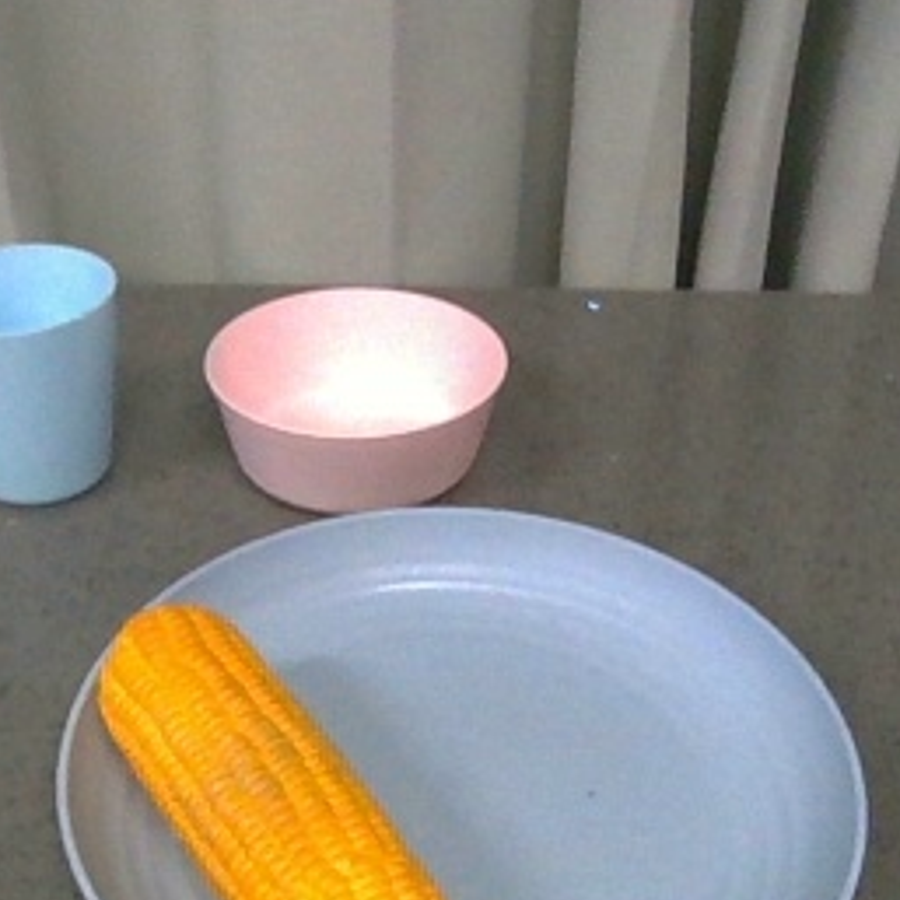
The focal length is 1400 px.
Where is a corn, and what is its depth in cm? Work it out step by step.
Location: (292, 838)
Endpoints: (219, 890), (365, 786)
Apparent size = √((365 − 219)² + (890 − 786)²) = 179 px
Physical size ≈ 4.4 cm
Distance = focal length × physical size ÷ apparent size = 1400 × 4.4 ÷ 179 = 34.4 cm
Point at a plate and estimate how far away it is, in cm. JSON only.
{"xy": [611, 758], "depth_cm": 42.6}
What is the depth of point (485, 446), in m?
0.585
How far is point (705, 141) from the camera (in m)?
0.682
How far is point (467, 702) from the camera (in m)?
0.447
